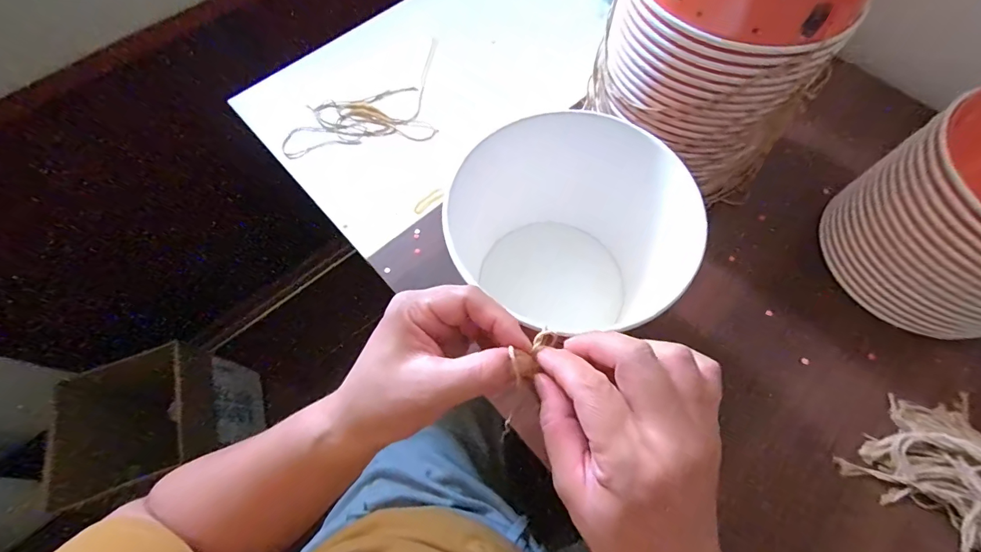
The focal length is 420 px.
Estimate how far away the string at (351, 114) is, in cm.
49.5
